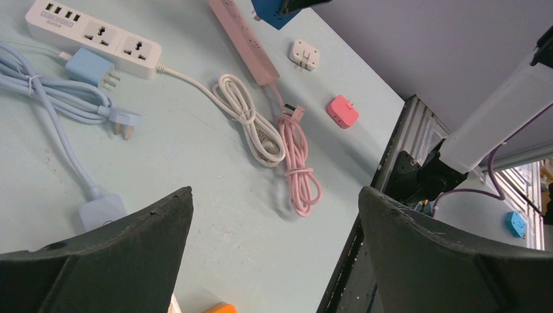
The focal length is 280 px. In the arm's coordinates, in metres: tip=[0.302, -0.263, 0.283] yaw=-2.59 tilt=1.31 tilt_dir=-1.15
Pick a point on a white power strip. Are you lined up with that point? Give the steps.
White power strip: at (66, 29)
Where the gripper would land if lowered straight down: (187, 245)
Error right in the image ≈ -0.197 m
Error up in the image ≈ 0.262 m
Image right, in the arm's axes = (cos(yaw), sin(yaw)) = (cos(-2.59), sin(-2.59)) = (-0.852, -0.524)
Image up, in the arm's axes = (-sin(yaw), cos(yaw)) = (0.524, -0.852)
Move = error right * image right + error up * image up = -0.197 * (-0.852, -0.524) + 0.262 * (0.524, -0.852) = (0.305, -0.120) m
Goal = tip + move = (0.302, -0.263) + (0.305, -0.120) = (0.607, -0.383) m
Distance to move = sqrt(0.305^2 + (-0.120)^2) = 0.328 m
Lined up (within 0.02 m)? 0.328 >= 0.02, so no
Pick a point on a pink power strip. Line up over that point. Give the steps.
Pink power strip: at (252, 52)
Where the gripper would land if lowered straight down: (187, 245)
Error right in the image ≈ 0.066 m
Error up in the image ≈ 0.331 m
Image right, in the arm's axes = (cos(yaw), sin(yaw)) = (cos(-2.59), sin(-2.59)) = (-0.852, -0.524)
Image up, in the arm's axes = (-sin(yaw), cos(yaw)) = (0.524, -0.852)
Move = error right * image right + error up * image up = 0.066 * (-0.852, -0.524) + 0.331 * (0.524, -0.852) = (0.117, -0.317) m
Goal = tip + move = (0.302, -0.263) + (0.117, -0.317) = (0.419, -0.580) m
Distance to move = sqrt(0.117^2 + (-0.317)^2) = 0.338 m
Lined up to begin with (within 0.02 m)? 0.338 >= 0.02, so no
